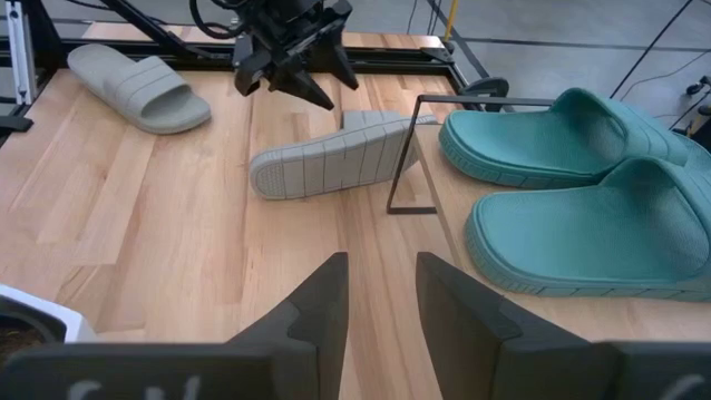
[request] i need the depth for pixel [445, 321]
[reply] 8.2 cm.
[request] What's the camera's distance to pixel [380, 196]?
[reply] 51.2 cm.
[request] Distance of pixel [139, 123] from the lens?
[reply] 53.6 cm.
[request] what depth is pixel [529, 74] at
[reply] 277.5 cm.
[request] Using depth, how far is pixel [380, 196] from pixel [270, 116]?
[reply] 24.3 cm.
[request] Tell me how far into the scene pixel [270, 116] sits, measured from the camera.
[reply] 60.6 cm.
